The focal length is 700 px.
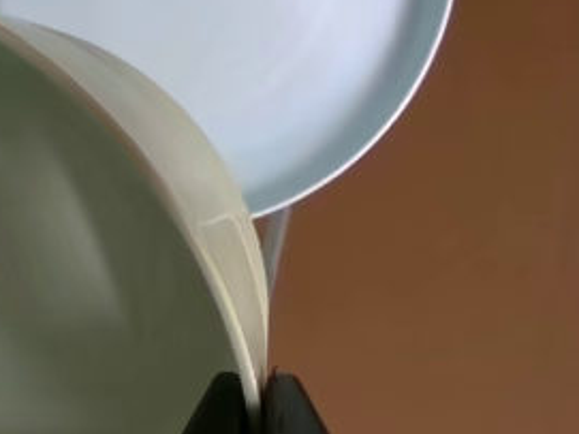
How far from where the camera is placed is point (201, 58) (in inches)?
9.34

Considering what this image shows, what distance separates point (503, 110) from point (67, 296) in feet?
1.510

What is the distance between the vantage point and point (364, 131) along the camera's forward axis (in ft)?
0.726

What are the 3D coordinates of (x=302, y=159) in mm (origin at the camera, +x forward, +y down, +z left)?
(229, -19, -4)

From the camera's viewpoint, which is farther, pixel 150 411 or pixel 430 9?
pixel 430 9

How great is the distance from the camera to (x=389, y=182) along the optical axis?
1.859 ft

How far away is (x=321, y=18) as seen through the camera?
231 mm

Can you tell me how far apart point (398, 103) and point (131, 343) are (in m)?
0.115

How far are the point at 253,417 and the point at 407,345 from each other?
0.486 metres

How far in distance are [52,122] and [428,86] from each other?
467 millimetres

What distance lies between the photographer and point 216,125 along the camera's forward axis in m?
0.236

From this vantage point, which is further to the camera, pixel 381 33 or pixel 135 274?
pixel 381 33

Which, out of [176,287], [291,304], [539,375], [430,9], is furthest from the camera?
[291,304]

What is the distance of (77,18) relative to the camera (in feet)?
0.784

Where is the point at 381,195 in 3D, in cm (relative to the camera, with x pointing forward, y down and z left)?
(56.7, -1.8, -7.3)

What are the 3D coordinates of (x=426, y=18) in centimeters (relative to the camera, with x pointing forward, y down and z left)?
(22.1, -6.4, -4.4)

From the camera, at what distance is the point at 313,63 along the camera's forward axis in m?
0.233

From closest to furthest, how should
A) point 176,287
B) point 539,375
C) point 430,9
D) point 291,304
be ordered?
point 176,287 < point 430,9 < point 539,375 < point 291,304

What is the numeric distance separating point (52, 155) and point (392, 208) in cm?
44.9

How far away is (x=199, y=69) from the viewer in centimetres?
23.7

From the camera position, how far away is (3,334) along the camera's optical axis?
0.152 meters

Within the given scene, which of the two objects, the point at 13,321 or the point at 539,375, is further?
the point at 539,375

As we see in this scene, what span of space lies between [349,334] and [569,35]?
0.288 metres
